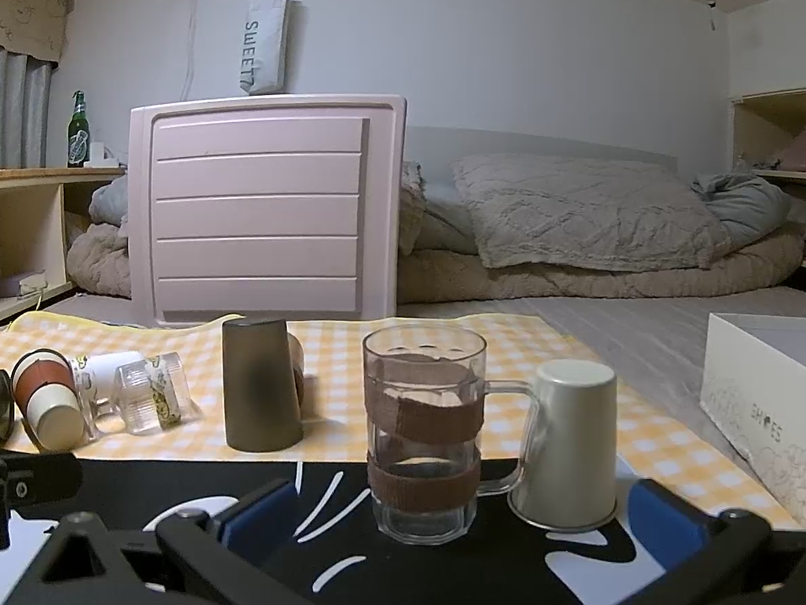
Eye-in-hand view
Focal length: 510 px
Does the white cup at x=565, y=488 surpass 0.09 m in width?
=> no
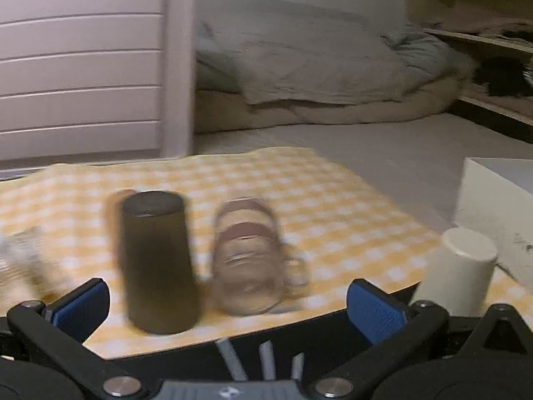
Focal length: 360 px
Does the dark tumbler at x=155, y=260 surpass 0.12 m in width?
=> no
